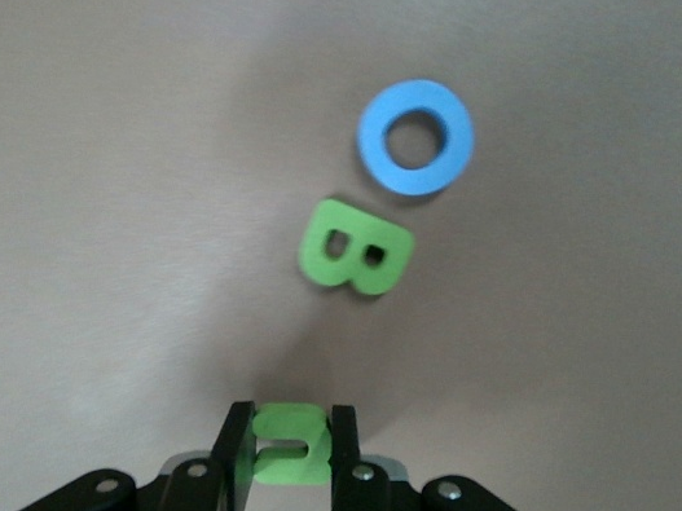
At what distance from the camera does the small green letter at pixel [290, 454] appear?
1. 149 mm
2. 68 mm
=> 1.
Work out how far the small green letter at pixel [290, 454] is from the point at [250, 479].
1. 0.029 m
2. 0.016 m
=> 2.
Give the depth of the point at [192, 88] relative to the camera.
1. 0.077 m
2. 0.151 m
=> 2.
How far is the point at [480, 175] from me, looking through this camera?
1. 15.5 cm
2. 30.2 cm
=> 1.
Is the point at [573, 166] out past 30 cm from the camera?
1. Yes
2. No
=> 2.
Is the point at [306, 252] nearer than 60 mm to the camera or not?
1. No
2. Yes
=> 1.
